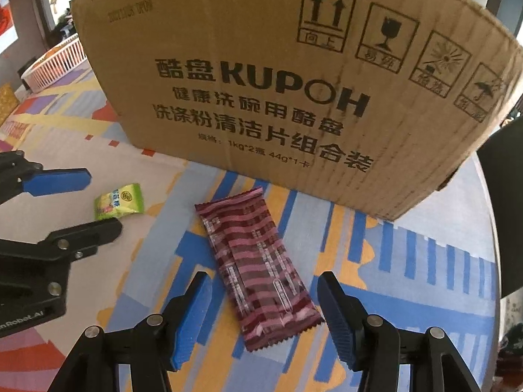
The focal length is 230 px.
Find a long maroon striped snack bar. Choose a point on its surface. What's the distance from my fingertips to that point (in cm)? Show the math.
Where the fingertips would meet: at (266, 277), depth ≈ 12.9 cm
Long maroon striped snack bar: at (257, 270), depth ≈ 12.7 cm
Ahead = object depth − fingertip depth = 12.7 − 12.9 = -0.2 cm
Right of the fingertips ≈ -0.5 cm
Down from the fingertips ≈ -0.5 cm
Distance = √(ahead² + right² + down²) = √((-0.2)² + (-0.5)² + (-0.5)²) = 0.7 cm
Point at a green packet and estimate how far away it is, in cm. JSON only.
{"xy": [119, 202], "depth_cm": 13.8}
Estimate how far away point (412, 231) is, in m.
0.151
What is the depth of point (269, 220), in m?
0.142
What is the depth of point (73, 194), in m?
0.154
